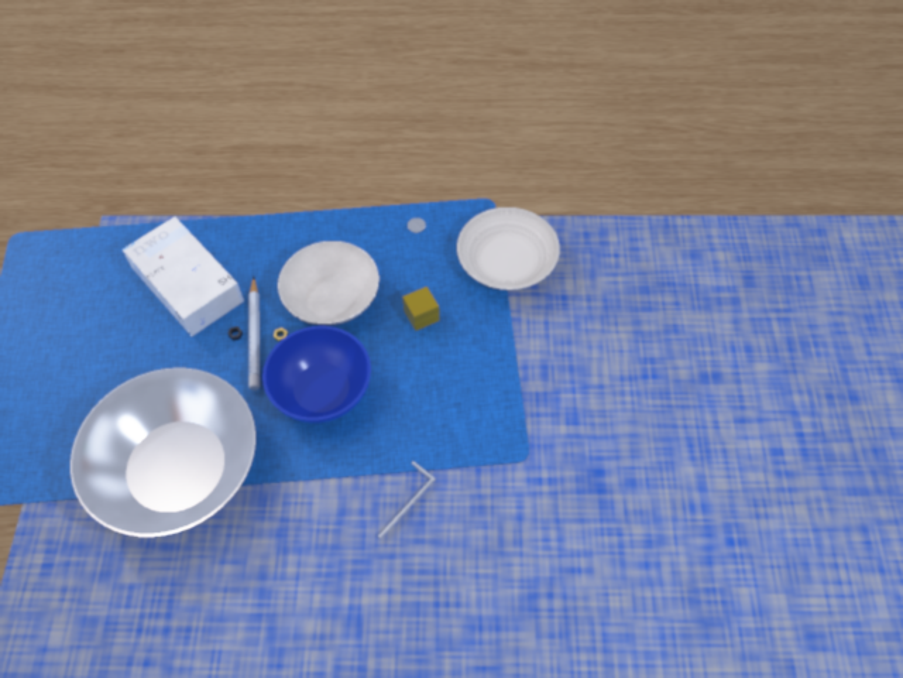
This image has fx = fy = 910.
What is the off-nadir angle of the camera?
32°.
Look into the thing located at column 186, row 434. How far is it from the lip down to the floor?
0.04 m.
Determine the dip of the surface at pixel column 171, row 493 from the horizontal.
0°.
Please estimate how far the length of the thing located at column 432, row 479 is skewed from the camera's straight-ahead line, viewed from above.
42°.
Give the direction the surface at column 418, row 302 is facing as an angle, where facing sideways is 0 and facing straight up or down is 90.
89°.
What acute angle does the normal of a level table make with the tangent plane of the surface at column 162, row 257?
90°.
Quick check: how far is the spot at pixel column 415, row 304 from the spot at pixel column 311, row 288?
0.12 m.
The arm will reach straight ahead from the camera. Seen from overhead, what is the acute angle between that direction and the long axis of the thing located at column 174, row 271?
40°.
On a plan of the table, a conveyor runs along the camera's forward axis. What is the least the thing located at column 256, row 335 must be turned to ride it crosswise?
83°.
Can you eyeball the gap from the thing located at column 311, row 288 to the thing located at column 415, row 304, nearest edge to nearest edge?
0.03 m.
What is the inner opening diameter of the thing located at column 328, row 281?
0.10 m.
